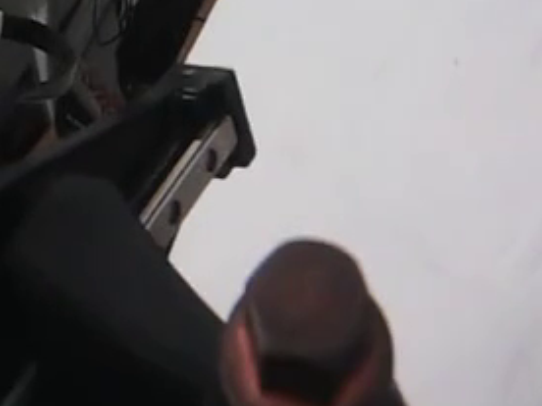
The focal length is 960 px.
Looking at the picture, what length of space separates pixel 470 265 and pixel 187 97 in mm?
219

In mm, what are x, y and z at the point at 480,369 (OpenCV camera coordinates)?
(81, 64, 377)

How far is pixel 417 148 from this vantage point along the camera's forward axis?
1.466 ft

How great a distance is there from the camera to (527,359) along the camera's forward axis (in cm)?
36.3

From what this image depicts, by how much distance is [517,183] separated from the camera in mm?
396

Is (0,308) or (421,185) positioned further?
(421,185)

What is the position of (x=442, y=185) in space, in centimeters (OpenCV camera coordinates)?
(7.6, -0.8, 42.7)

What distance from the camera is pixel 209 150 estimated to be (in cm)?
21.5

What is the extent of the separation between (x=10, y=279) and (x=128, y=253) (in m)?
0.019

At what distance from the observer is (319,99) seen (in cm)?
51.7

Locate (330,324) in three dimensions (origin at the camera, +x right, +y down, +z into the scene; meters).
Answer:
(0.006, 0.012, 0.093)

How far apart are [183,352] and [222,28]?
496mm

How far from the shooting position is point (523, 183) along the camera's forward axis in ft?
1.289

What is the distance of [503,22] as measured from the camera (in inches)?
17.14

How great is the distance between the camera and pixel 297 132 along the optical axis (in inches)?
20.37

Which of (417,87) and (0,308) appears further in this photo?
(417,87)

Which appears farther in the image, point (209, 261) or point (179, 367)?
point (209, 261)

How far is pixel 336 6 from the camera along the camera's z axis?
53.7 centimetres

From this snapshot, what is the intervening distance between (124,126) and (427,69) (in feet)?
0.949

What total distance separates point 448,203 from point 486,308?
5.5cm

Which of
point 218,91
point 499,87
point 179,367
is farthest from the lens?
point 499,87

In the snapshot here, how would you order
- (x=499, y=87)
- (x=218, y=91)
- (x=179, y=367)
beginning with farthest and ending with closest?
1. (x=499, y=87)
2. (x=218, y=91)
3. (x=179, y=367)

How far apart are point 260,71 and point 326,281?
0.480 m
